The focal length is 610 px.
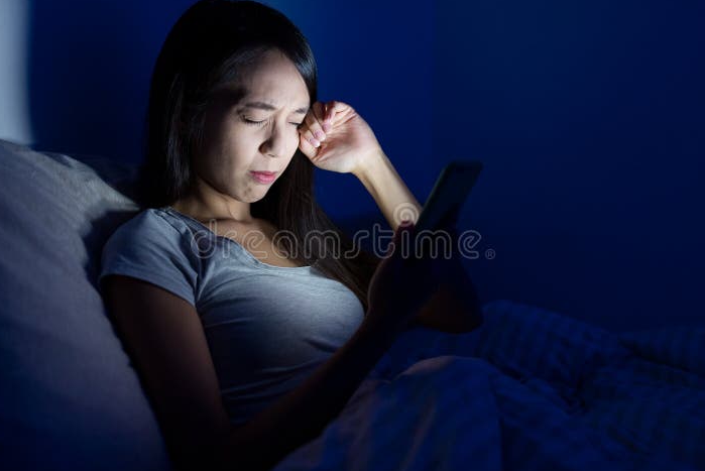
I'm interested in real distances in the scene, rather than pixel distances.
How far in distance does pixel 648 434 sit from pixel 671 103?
1.04 m

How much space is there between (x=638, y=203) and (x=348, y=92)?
86 cm

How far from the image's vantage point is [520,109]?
1.89 m

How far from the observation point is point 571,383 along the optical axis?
114 cm

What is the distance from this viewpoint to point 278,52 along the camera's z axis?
103 centimetres

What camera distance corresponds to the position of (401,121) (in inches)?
78.3

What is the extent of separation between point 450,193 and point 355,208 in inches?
43.8

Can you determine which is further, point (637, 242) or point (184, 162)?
point (637, 242)

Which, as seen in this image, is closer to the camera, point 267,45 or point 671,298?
point 267,45

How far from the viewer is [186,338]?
2.49 feet

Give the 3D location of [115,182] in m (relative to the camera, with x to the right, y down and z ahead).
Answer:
(-0.40, -0.09, 1.02)

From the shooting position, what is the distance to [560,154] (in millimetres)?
1812

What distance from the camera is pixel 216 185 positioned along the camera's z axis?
1.06 metres

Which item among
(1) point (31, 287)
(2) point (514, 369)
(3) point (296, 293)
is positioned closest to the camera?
(1) point (31, 287)

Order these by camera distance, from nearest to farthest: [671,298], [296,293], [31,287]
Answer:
[31,287]
[296,293]
[671,298]

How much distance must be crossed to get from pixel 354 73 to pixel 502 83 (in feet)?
1.61

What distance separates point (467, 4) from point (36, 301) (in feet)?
5.58

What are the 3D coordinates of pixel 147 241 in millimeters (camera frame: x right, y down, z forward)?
(-282, 8, 834)

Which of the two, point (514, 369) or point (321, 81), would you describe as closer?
point (514, 369)

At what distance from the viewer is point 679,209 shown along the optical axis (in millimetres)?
1611

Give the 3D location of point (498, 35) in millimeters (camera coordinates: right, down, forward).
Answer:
(461, -630, 1925)

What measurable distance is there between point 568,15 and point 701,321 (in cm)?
92

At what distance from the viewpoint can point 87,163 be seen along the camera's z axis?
101 centimetres
